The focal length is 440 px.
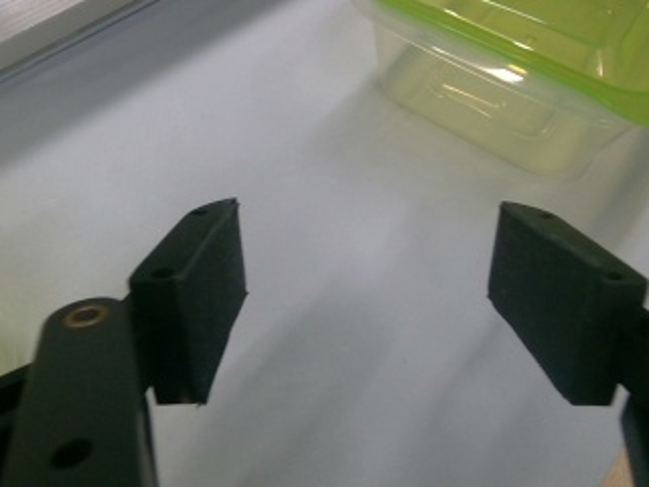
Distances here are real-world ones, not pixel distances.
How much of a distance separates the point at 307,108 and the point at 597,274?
0.132m

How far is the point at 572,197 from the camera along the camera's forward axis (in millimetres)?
156

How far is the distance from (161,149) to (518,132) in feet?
0.451

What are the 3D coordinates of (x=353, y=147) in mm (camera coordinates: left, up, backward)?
(-11, 37, -167)

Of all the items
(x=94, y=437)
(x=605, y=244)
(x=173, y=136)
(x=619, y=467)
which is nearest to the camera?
(x=94, y=437)

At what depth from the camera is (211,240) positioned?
0.086 m

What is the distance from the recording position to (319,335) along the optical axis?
13.3 cm

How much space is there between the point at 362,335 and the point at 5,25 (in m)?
0.185

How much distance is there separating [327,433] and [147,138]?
12.5 centimetres

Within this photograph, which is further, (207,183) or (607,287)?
(207,183)

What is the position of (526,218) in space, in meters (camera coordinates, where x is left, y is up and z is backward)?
(-0.042, 0.005, -0.091)

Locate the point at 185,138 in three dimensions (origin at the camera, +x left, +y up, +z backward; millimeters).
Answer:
(53, 40, -170)

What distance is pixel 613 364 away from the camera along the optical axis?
7.4 cm

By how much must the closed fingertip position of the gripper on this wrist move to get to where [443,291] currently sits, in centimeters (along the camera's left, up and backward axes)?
(-2.4, -1.3, -2.8)

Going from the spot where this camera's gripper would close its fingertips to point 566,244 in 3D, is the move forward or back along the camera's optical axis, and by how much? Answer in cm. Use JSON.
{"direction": "back", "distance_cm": 3.2}

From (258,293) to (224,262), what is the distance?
0.163 feet

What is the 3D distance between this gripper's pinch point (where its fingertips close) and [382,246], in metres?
0.037

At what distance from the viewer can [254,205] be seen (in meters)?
0.155

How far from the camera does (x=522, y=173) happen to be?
16.1 cm

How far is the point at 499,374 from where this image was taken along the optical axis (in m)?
0.127

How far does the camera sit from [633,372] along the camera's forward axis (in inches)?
2.72

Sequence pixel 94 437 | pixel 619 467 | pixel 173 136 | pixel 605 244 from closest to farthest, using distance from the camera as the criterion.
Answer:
pixel 94 437
pixel 619 467
pixel 605 244
pixel 173 136

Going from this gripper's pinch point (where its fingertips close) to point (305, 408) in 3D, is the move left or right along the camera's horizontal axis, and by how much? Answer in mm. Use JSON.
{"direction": "left", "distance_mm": 19}

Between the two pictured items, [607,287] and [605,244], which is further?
[605,244]

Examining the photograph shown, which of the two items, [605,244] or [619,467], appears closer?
[619,467]

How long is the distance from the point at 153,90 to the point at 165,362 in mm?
141

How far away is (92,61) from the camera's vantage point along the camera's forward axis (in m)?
0.190
